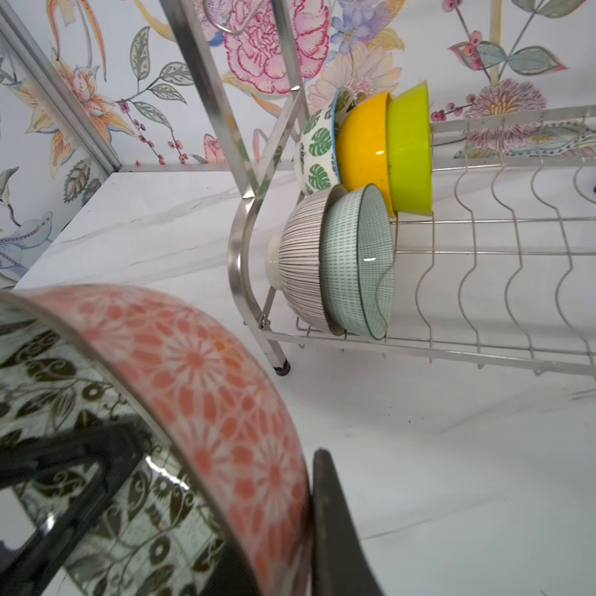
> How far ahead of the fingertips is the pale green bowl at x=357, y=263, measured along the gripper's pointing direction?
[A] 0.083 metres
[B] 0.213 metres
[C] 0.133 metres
C
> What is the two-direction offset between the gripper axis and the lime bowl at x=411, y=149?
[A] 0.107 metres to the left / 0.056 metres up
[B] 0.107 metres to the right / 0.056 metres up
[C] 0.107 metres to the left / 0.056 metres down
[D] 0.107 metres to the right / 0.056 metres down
B
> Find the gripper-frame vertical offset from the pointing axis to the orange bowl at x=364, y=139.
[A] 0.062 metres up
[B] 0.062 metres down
A
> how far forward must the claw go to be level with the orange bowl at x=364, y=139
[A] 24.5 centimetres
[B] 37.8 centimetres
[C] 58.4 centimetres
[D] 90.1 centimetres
A
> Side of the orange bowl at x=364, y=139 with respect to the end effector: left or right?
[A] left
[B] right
B
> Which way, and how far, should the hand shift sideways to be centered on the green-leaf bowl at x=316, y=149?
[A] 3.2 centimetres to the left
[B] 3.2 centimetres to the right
B
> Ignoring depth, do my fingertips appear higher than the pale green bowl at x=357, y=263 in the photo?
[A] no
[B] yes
A
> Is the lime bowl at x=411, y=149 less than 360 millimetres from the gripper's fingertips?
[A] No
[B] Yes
B
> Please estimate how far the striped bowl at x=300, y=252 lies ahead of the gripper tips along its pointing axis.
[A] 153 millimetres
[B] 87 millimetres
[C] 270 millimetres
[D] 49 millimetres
A
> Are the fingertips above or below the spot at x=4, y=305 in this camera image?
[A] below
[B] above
A
